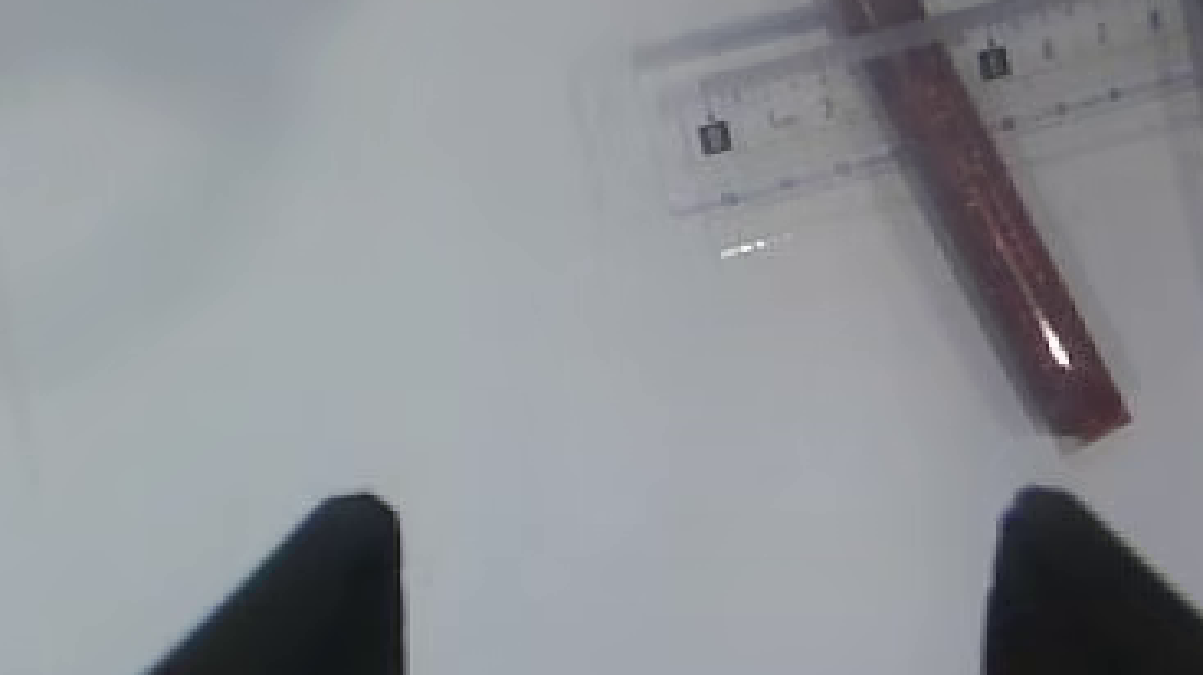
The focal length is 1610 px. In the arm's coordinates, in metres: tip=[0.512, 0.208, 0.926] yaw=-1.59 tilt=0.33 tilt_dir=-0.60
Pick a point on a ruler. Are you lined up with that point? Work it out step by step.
Ruler: at (1073, 44)
Spot straight below the gripper: (519, 277)
Offset right in the picture ≈ 0.097 m
Offset up in the picture ≈ 0.040 m
Picture right, in the arm's axes = (cos(yaw), sin(yaw)) = (cos(-1.59), sin(-1.59)) = (-0.019, -1.000)
Picture up, in the arm's axes = (-sin(yaw), cos(yaw)) = (1.000, -0.019)
Move = offset right × picture right + offset up × picture up = 0.097 × (-0.019, -1.000) + 0.040 × (1.000, -0.019) = (0.038, -0.098) m
Target = tip + move = (0.512, 0.208) + (0.038, -0.098) = (0.550, 0.110) m
Distance to move = √(0.038² + (-0.098)²) = 0.105 m
Lined up (within 0.02 m)? 0.105 ≥ 0.02, so no
